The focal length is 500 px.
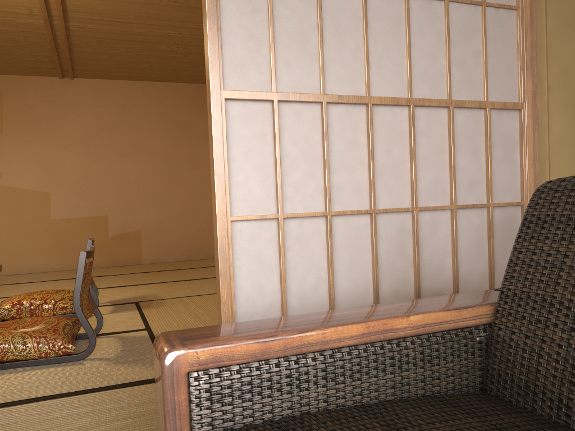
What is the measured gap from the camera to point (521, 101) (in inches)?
59.6

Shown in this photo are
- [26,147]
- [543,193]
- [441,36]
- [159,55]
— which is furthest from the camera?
[26,147]

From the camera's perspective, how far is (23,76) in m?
6.27

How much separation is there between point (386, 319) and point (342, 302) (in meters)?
1.70

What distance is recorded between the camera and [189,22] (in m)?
4.73

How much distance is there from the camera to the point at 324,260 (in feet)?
8.18

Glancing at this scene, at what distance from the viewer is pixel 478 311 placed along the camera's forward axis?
3.05ft

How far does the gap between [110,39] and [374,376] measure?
514 cm

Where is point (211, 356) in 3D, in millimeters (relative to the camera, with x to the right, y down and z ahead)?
(-115, 198, 750)

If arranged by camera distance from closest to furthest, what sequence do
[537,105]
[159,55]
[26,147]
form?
[537,105] < [159,55] < [26,147]

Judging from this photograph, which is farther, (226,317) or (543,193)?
(226,317)

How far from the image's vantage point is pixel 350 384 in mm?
836

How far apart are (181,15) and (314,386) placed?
4.45m

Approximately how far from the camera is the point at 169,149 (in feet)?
22.8

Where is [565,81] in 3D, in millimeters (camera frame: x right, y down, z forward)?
(915, -475, 1637)

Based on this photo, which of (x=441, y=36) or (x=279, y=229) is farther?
(x=441, y=36)

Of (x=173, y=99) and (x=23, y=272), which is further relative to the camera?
(x=173, y=99)

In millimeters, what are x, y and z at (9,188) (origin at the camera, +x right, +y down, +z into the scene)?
(-3482, -459, 6244)

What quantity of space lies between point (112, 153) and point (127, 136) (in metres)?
0.31

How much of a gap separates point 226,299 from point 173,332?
1.18 ft

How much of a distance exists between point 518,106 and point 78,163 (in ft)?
20.0

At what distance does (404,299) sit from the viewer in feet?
8.72

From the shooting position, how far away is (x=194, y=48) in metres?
5.51
